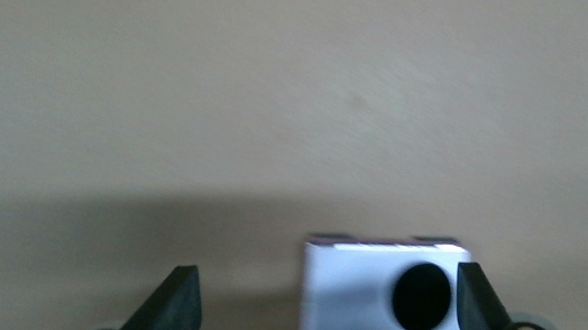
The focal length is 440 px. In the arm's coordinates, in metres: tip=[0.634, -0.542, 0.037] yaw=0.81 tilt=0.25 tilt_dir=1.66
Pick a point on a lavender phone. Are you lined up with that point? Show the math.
Lavender phone: at (382, 306)
Going straight down, the gripper lands at: (322, 249)
Gap right in the image ≈ 0.028 m
Gap up in the image ≈ -0.028 m
Image right, in the arm's axes = (cos(yaw), sin(yaw)) = (cos(0.81), sin(0.81)) = (0.689, 0.724)
Image up, in the arm's axes = (-sin(yaw), cos(yaw)) = (-0.724, 0.689)
Move = gap right × image right + gap up × image up = 0.028 × (0.689, 0.724) + (-0.028) × (-0.724, 0.689) = (0.040, 0.001) m
New position = tip + move = (0.634, -0.542) + (0.040, 0.001) = (0.674, -0.541) m
Distance to move = √(0.040² + 0.001²) = 0.040 m
Lined up (within 0.02 m)? 0.040 ≥ 0.02, so no
